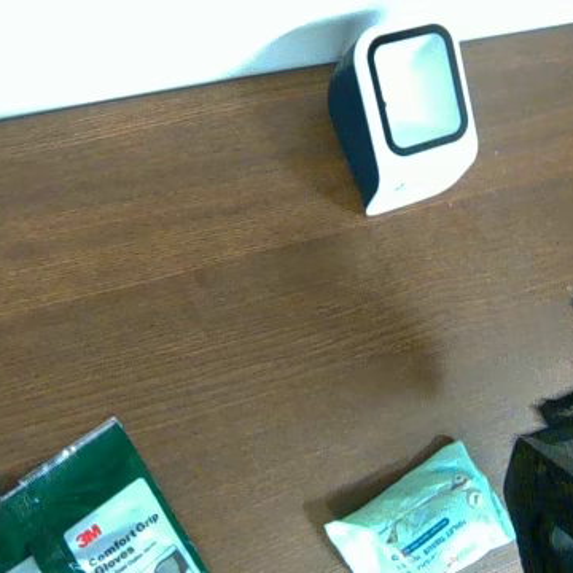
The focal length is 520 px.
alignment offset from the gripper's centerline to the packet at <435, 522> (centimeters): right by 12.6; down by 23.3
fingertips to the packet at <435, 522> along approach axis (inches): 7.0
